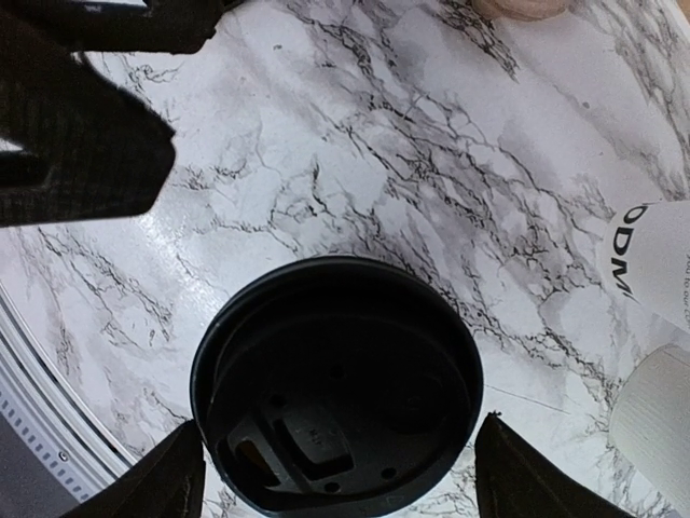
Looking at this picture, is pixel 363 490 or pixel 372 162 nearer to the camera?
pixel 363 490

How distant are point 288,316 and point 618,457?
1.165 feet

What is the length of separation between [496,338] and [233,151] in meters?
0.196

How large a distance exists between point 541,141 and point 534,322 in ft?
0.377

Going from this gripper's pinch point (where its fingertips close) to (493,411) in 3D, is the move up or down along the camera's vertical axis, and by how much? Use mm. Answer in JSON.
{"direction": "down", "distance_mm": 56}

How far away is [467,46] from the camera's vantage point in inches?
7.49

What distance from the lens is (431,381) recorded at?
0.287 ft

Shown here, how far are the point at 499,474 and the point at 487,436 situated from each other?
12mm

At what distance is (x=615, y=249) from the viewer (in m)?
0.190

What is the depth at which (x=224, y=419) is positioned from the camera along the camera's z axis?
8.6cm

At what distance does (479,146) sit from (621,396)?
0.233m

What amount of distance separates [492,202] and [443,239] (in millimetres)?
37

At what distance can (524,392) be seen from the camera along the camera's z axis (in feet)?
0.739

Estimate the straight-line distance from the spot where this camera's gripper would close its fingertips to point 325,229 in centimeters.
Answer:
13.3

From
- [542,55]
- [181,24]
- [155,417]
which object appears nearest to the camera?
[181,24]

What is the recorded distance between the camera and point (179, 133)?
0.200 meters

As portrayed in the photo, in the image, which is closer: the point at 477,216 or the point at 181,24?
the point at 181,24

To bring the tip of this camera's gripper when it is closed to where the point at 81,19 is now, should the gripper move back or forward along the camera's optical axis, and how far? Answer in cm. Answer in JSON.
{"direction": "back", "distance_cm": 3.5}

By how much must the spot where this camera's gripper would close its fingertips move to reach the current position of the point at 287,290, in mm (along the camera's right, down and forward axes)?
(-14, -43, 1)

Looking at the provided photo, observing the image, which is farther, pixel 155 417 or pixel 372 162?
pixel 155 417

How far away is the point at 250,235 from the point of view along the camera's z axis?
0.686 ft

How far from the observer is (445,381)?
8.8 centimetres

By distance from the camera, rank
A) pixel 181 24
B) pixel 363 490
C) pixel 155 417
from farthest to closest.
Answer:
pixel 155 417 > pixel 363 490 > pixel 181 24

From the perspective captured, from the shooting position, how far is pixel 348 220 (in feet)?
0.681

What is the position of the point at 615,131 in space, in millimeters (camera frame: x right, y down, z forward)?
(191, -86, 196)

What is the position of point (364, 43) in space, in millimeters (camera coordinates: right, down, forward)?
(16, -123, 191)

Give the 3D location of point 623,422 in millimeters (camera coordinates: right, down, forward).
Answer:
(230, 133, 215)
